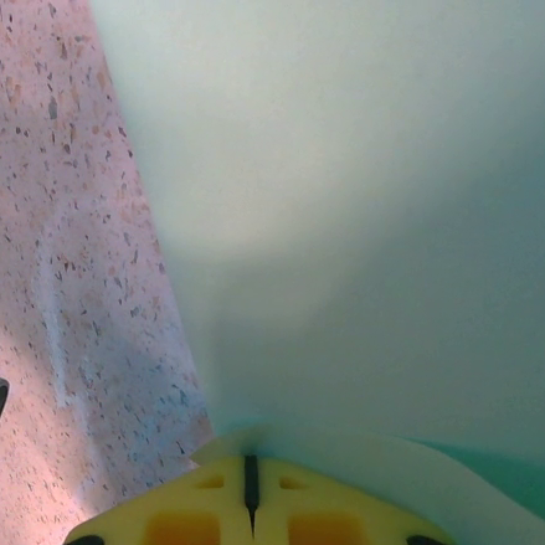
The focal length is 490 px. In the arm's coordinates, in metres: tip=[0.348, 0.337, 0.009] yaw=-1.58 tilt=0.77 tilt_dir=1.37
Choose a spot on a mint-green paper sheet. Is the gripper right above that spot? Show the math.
Mint-green paper sheet: pixel (396, 186)
Going straight down, the gripper lands at: (261, 478)
Error right in the picture: about 0.024 m
Error up in the picture: about 0.056 m
Picture right, in the arm's axes = (cos(yaw), sin(yaw)) = (cos(-1.58), sin(-1.58)) = (-0.009, -1.000)
Picture up, in the arm's axes = (-sin(yaw), cos(yaw)) = (1.000, -0.009)
Move = error right * picture right + error up * picture up = 0.024 * (-0.009, -1.000) + 0.056 * (1.000, -0.009) = (0.056, -0.025) m
Goal = tip + move = (0.348, 0.337) + (0.056, -0.025) = (0.404, 0.312) m
Length of the move = sqrt(0.056^2 + (-0.025)^2) = 0.061 m
Lined up (within 0.02 m)? 0.061 >= 0.02, so no
